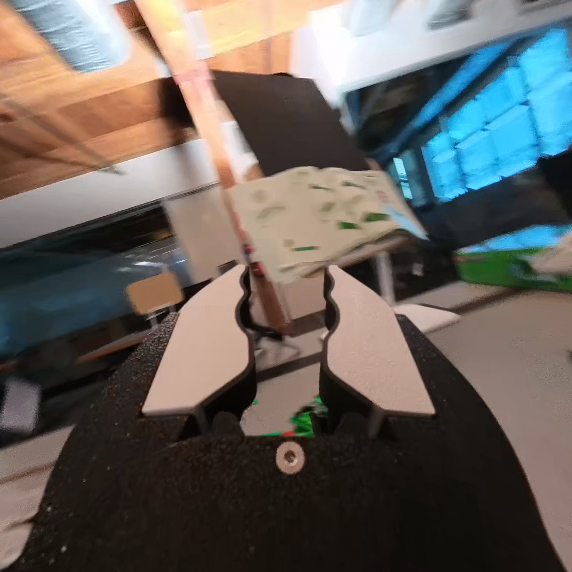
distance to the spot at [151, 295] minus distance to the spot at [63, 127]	-1.39 m
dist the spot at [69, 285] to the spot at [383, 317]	5.11 m
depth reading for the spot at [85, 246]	3.85 m
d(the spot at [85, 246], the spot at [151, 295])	3.07 m
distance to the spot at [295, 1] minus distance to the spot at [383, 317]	2.32 m
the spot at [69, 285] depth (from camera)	3.89 m
